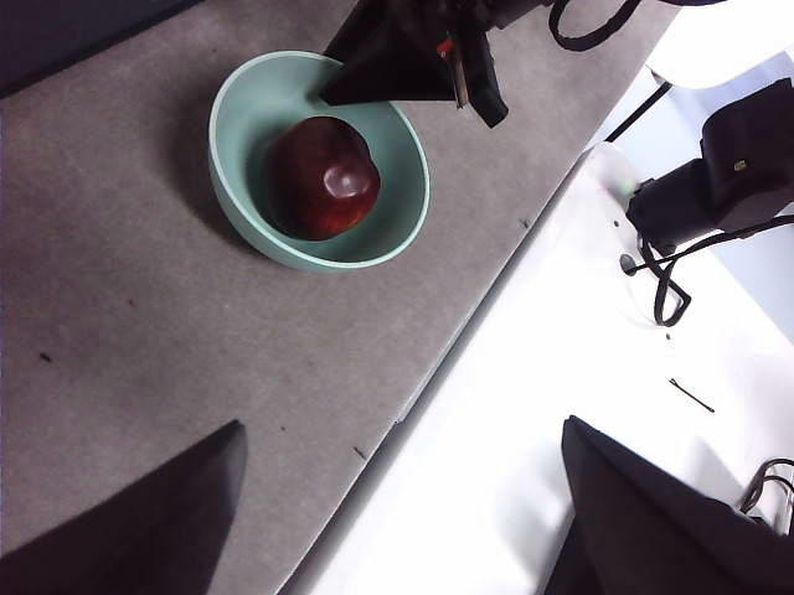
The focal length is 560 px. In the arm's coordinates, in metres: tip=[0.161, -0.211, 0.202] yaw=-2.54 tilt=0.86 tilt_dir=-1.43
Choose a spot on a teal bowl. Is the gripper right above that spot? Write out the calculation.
Teal bowl: at (268, 93)
Going straight down, the gripper lands at: (237, 489)
Error right in the image ≈ -0.014 m, ignoring height (the point only appears right of the landing spot because of the viewpoint)
Error up in the image ≈ 0.200 m
Image right, in the arm's axes = (cos(yaw), sin(yaw)) = (cos(-2.54), sin(-2.54)) = (-0.824, -0.566)
Image up, in the arm's axes = (-sin(yaw), cos(yaw)) = (0.566, -0.824)
Move = error right × image right + error up × image up = -0.014 × (-0.824, -0.566) + 0.200 × (0.566, -0.824) = (0.125, -0.157) m
Goal = tip + move = (0.161, -0.211) + (0.125, -0.157) = (0.286, -0.368) m
Distance to move = √(0.125² + (-0.157)²) = 0.201 m
Lined up (within 0.02 m)? 0.201 ≥ 0.02, so no
